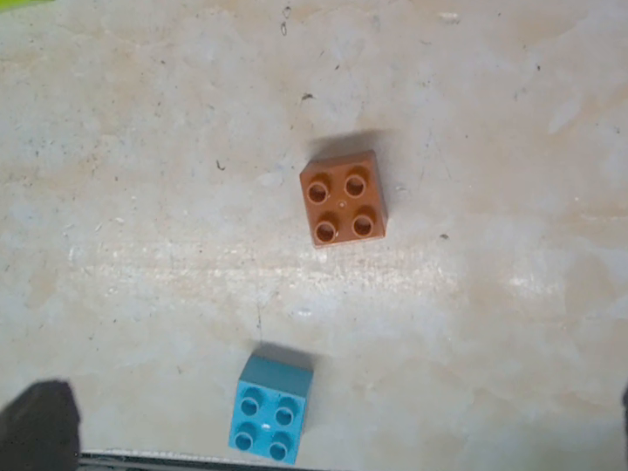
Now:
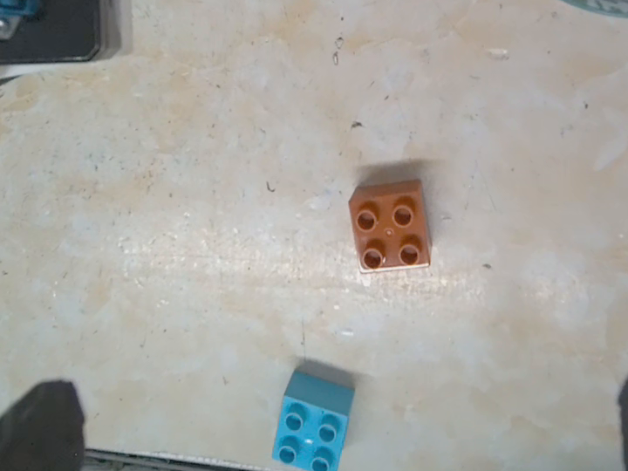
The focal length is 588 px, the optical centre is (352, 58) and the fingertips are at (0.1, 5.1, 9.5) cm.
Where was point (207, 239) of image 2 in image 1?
[156, 223]
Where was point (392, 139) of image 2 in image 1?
[344, 109]
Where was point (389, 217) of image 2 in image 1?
[341, 188]
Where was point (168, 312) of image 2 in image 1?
[118, 302]
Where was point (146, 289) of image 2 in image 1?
[94, 278]
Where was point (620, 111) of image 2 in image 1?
[572, 71]
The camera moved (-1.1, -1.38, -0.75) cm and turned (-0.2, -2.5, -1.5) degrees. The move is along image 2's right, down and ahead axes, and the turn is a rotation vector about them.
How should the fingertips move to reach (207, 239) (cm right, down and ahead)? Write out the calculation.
Match in image 1: (156, 223)
Lens distortion: small
Without the rotation = (156, 223) rotated by (0.2, 2.5, 1.5) degrees = (180, 214)
Shift in x = 180 − 207 = -27 px
Pixels from centre = 180 − 352 = -172 px
Depth = (focal length × move right − pixels from centre × move ahead) / shift = (588 × (-1.1) − (-172) × (-0.75)) / (-27) = (-646.8 − 129) / (-27) = -775.8 / (-27) = 28.7 cm
Right of the camera ≈ -7.1 cm
Down from the camera ≈ 8.2 cm
Offset = (right, down, depth) − fingertips = (-7.1, 8.2, 28.7) − (0.1, 5.1, 9.5) = (-7.2, 3.1, 19.2) cm
Between the fingers? no
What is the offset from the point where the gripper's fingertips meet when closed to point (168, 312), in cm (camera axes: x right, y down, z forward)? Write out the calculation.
Match in image 1: (118, 302)
Lens distortion: small
Without the rotation = (118, 302) rotated by (0.2, 2.5, 1.5) degrees = (141, 290)
Shift in x = 141 − 168 = -27 px
Pixels from centre = 141 − 352 = -211 px
Depth = (focal length × move right − pixels from centre × move ahead) / shift = (588 × (-1.1) − (-211) × (-0.75)) / (-27) = (-646.8 − 158.25) / (-27) = -805.05 / (-27) = 29.8 cm
Right of the camera ≈ -9.3 cm
Down from the camera ≈ 12.0 cm
Offset = (right, down, depth) − fingertips = (-9.3, 12.0, 29.8) − (0.1, 5.1, 9.5) = (-9.4, 6.9, 20.3) cm
Between the fingers? no
